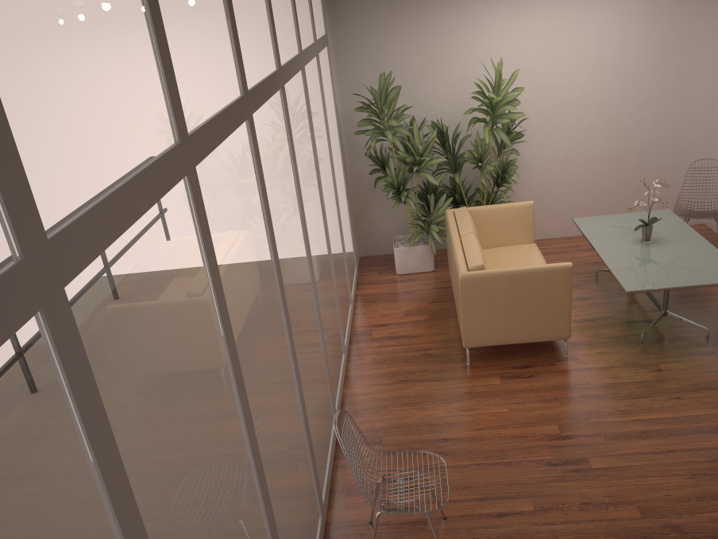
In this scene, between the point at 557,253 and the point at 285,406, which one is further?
the point at 557,253

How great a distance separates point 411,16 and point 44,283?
6.79 metres

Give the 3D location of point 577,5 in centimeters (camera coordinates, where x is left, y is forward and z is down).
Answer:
(-220, 738, -263)

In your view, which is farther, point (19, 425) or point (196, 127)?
point (196, 127)

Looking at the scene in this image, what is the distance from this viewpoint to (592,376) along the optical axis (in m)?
5.32

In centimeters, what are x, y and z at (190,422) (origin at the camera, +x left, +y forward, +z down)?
(49, 201, 45)

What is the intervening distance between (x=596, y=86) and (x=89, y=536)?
7392mm

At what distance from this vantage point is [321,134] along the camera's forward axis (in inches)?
229

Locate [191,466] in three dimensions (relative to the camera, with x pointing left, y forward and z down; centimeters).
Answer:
(48, 198, 57)

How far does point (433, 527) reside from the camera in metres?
3.57

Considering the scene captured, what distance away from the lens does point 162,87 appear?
2.13m

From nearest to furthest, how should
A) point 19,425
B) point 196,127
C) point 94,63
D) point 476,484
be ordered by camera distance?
point 19,425 < point 94,63 < point 196,127 < point 476,484

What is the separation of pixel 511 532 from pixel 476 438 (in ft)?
3.11

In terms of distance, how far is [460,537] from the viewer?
12.7 feet

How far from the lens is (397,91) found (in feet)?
23.5

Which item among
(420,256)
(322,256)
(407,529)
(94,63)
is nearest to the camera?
(94,63)

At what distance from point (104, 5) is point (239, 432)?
56.5 inches

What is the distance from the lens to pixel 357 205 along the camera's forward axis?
8226 mm

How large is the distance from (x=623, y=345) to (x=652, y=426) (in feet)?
3.85

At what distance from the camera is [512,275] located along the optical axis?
5400mm

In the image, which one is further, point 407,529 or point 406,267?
point 406,267

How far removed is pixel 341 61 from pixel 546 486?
5117 mm

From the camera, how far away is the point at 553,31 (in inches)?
294
